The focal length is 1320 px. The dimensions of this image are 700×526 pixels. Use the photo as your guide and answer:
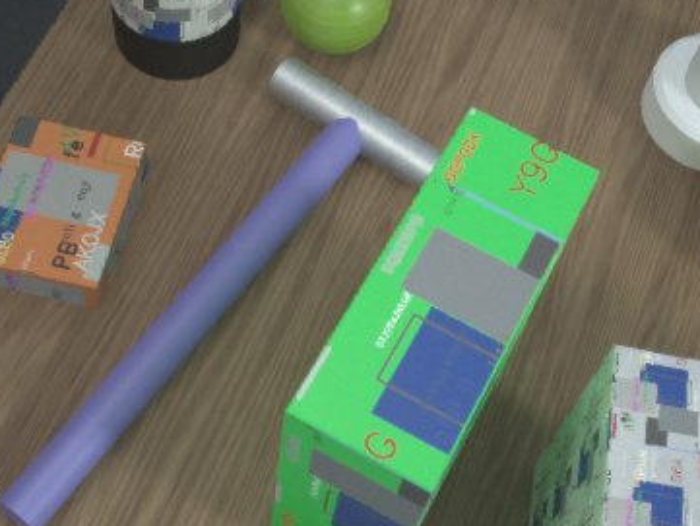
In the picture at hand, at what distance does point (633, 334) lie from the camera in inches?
29.23

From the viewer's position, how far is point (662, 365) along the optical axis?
21.75 inches

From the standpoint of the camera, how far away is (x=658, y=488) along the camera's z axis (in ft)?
1.74

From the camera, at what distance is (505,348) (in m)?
0.52

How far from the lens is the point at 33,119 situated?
73.9cm

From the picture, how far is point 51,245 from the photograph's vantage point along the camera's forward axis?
706 mm

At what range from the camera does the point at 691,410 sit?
1.787 feet

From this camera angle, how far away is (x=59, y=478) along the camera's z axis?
0.66 m
